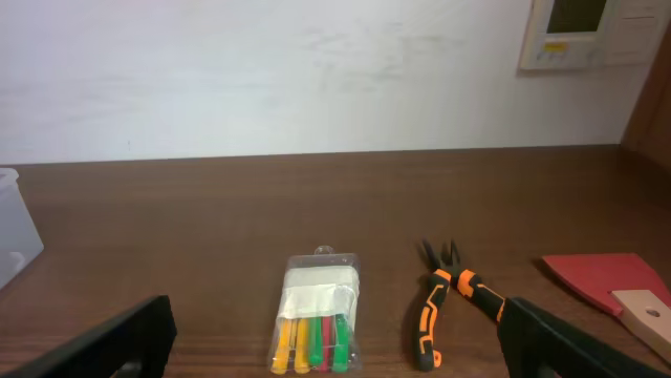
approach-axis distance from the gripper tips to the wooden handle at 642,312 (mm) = 144
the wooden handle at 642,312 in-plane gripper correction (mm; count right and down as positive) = 258, 140
